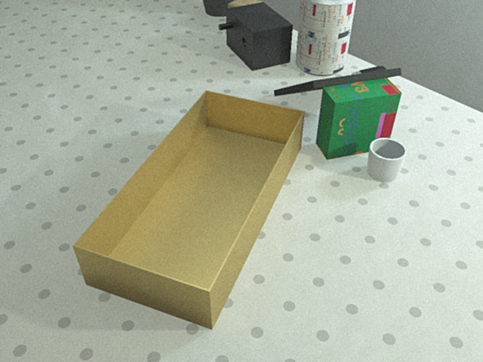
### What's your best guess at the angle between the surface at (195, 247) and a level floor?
0 deg

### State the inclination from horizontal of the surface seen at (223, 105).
90 deg

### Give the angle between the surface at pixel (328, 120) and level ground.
90 deg

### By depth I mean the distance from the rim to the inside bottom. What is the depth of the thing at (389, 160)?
0.030 m

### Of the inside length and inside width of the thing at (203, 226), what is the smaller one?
0.118 m

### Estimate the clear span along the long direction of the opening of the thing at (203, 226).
0.255 m

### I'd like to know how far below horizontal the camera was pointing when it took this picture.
42 deg

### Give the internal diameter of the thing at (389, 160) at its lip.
0.035 m

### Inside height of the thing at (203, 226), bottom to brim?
0.050 m

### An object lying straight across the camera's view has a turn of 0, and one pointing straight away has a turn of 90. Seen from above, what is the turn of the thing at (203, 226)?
69 deg

